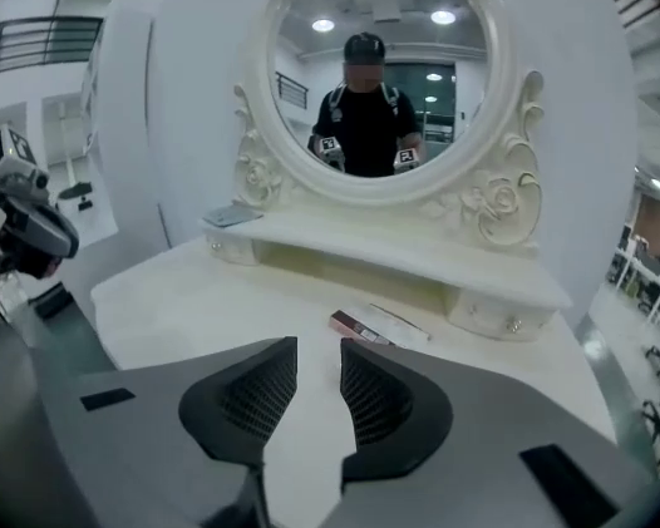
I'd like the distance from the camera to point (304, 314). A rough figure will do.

approx. 29 centimetres

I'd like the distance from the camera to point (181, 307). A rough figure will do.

approx. 27 centimetres

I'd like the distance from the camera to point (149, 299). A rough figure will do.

approx. 28 centimetres

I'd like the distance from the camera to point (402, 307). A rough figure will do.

approx. 31 centimetres

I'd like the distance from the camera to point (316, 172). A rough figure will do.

approx. 35 centimetres

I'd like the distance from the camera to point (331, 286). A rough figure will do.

approx. 36 centimetres

